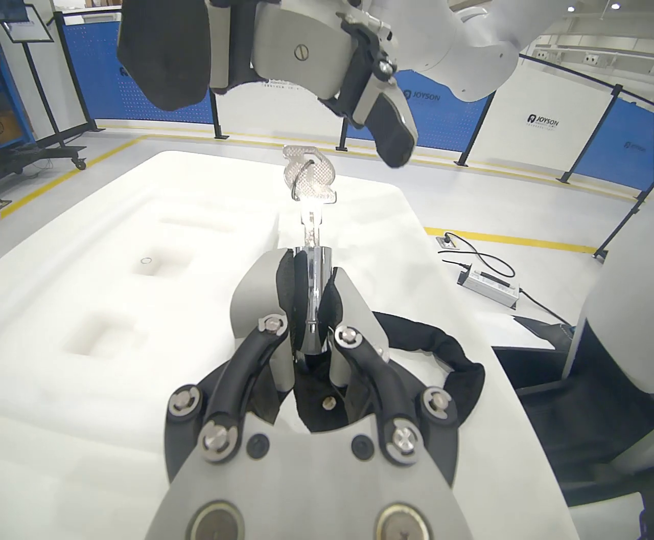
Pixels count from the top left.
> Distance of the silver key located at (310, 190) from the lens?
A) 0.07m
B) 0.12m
B
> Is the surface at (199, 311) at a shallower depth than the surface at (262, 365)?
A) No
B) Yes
A
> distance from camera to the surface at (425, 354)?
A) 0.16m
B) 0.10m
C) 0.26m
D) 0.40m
C
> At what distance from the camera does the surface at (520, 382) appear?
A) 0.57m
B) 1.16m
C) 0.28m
A
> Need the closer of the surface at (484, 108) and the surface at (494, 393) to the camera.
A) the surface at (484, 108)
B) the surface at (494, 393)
B
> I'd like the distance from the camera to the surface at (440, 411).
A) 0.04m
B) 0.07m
B
